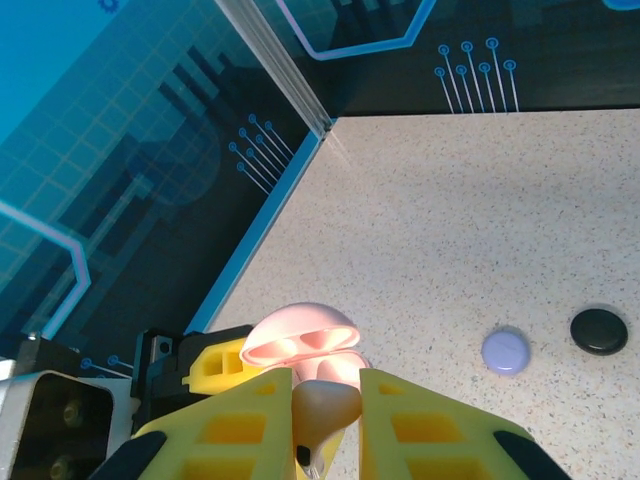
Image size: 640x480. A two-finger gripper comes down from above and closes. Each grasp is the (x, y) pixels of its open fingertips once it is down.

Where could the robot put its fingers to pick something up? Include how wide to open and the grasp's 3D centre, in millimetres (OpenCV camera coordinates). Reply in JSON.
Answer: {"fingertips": [[477, 367], [538, 343]], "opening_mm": 71, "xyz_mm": [211, 127, 442]}

